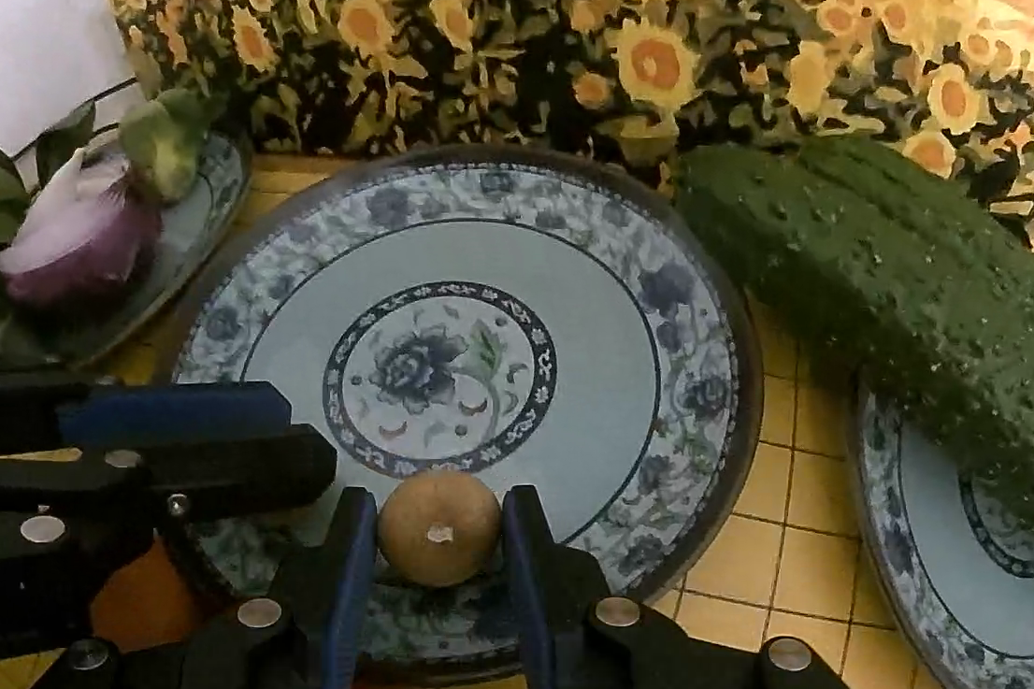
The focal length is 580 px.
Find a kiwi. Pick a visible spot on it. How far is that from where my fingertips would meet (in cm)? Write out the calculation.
Where the fingertips would meet: at (448, 512), depth ≈ 12.9 cm
Kiwi: at (438, 523), depth ≈ 11.2 cm
Forward = object depth - fingertip depth = 11.2 - 12.9 = -1.7 cm
Right of the fingertips ≈ -0.2 cm
Down from the fingertips ≈ -0.3 cm
Straight-line distance = √(forward² + right² + down²) = √((-1.7)² + (-0.2)² + (-0.3)²) = 1.7 cm
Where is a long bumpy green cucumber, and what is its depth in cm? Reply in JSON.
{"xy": [906, 282], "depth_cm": 9.8}
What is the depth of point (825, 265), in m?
0.11
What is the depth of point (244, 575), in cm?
12.7
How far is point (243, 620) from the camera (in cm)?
7.4
